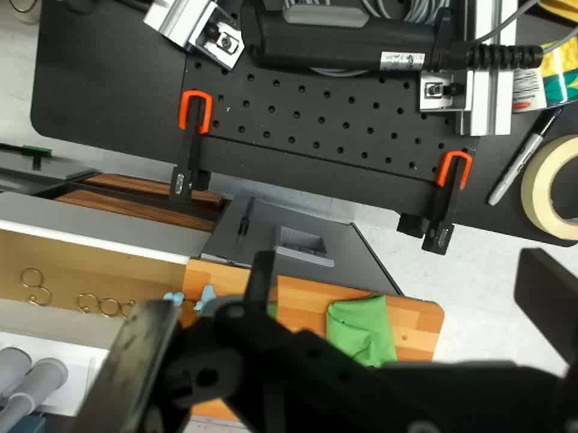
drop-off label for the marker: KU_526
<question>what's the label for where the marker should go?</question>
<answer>KU_526</answer>
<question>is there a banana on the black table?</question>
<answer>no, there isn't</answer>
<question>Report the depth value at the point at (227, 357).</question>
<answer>9.8 cm</answer>
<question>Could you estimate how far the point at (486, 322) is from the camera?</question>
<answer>126.9 cm</answer>
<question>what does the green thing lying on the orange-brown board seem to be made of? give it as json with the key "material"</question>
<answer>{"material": "fabric"}</answer>
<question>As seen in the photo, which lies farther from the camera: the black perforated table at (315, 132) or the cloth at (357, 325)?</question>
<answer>the cloth</answer>
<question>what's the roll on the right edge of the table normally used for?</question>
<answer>taping or masking things</answer>
